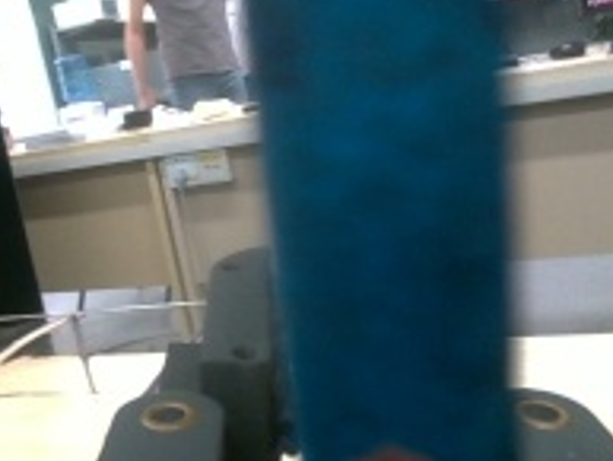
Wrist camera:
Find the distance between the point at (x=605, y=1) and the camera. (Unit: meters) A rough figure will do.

roughly 1.70 meters

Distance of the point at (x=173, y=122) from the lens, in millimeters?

roughly 1696 millimeters

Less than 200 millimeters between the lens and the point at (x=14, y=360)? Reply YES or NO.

NO

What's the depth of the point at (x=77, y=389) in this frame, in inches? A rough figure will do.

roughly 11 inches

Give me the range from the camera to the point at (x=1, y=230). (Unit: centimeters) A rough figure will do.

roughly 142 centimeters

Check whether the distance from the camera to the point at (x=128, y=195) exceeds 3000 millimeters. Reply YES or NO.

NO

